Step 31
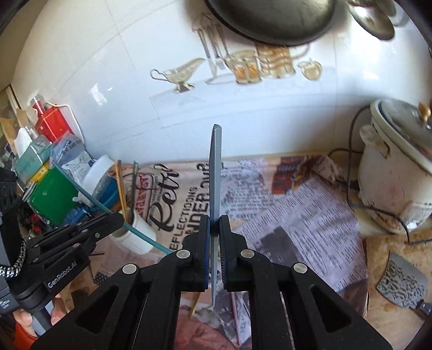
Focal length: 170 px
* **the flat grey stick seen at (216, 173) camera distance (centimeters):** 10.9
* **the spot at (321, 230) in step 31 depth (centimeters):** 28.9
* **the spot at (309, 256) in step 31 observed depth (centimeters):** 26.2
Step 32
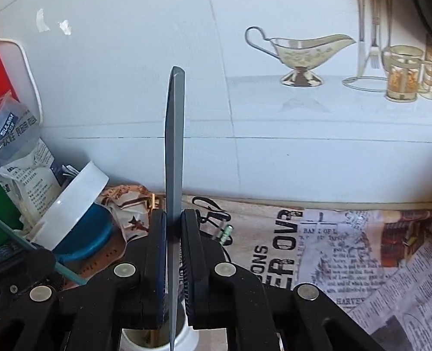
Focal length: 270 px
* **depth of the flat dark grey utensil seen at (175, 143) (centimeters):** 10.7
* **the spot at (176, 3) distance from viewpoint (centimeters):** 26.4
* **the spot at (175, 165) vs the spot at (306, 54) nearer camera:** spot at (175, 165)
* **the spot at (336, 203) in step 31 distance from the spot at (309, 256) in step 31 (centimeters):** 14.4
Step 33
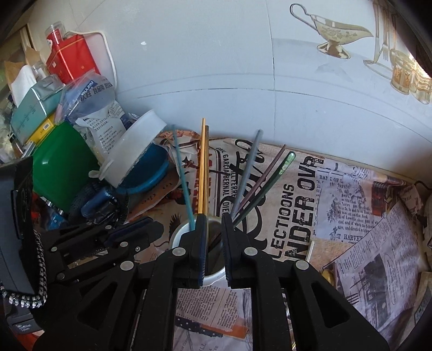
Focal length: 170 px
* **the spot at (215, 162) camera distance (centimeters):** 39.5
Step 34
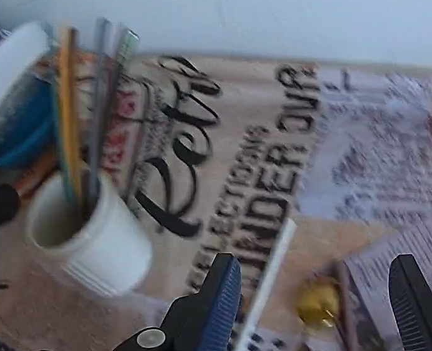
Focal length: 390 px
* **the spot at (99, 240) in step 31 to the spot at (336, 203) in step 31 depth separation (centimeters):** 10.8
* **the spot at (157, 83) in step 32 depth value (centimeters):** 34.8
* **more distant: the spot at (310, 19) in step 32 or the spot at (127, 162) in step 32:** spot at (127, 162) in step 32
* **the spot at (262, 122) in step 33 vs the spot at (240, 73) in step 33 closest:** spot at (240, 73) in step 33
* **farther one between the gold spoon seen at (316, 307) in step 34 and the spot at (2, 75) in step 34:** spot at (2, 75) in step 34
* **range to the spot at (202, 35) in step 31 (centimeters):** 25.0
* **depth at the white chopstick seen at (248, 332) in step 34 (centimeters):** 28.8
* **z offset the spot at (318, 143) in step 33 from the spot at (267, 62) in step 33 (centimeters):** 7.7
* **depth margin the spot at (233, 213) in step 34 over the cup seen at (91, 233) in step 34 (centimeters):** 8.2
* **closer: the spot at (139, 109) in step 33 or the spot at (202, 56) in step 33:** spot at (202, 56) in step 33
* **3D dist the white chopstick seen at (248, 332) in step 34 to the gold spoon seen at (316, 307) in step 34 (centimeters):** 5.8
